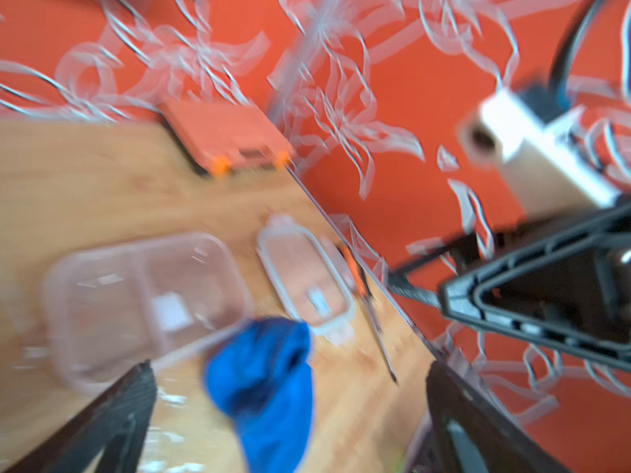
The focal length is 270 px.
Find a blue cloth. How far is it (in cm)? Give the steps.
Position in the image: (259, 373)
Edge pixels: (211, 398), (312, 394)
Size in pixels = sqrt((312 - 211)**2 + (398 - 394)**2) = 101 px
Physical size ~ 12.2 cm
Depth = focal length * physical size / size in pixels = 270 * 12.2 / 101 = 32.6 cm
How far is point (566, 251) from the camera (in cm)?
12.5
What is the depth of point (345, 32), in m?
0.618
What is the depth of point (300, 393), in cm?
33.3
